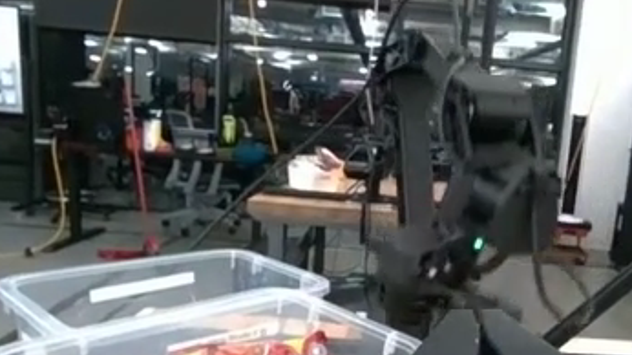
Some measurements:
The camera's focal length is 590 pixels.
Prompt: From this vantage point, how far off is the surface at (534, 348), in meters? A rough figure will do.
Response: It's 0.08 meters away.

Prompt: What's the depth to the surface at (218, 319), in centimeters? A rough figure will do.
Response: I'd say 51 centimeters.

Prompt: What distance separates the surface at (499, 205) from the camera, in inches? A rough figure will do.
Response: The depth is 20 inches.

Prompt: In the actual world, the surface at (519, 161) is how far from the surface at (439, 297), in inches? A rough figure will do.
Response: About 6 inches apart.

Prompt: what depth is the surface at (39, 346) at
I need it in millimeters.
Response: 418 millimeters or so.

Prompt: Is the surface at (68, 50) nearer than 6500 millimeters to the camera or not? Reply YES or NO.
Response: YES

